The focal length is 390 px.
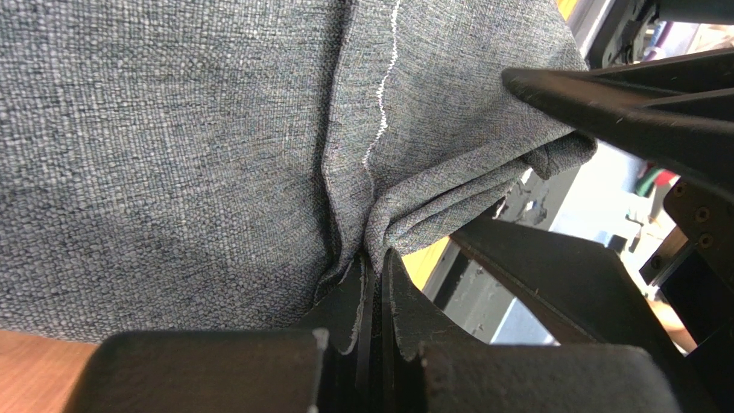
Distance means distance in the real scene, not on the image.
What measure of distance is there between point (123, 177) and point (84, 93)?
0.018 m

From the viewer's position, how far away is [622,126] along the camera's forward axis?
0.100m

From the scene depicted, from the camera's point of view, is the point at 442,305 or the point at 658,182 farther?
the point at 658,182

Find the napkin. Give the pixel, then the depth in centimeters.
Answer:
[170, 124], 8.7 centimeters

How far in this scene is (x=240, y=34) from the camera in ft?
0.294

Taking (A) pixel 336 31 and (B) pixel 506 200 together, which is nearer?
(A) pixel 336 31

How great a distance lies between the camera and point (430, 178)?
0.456 feet

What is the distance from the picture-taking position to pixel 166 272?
0.096 m

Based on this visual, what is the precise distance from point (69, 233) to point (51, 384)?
41 millimetres

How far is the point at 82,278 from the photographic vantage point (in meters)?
0.084

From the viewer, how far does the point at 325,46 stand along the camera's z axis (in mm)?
108

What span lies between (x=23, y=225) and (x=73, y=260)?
0.011m

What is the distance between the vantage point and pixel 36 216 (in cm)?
7.5

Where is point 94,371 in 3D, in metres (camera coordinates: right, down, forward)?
(-0.022, 0.013, 0.032)

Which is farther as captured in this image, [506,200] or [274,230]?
[506,200]

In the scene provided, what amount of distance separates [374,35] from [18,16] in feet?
0.263

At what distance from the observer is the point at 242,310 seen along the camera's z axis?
11.4 cm

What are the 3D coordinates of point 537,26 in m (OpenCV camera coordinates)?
(0.070, -0.074, 0.157)
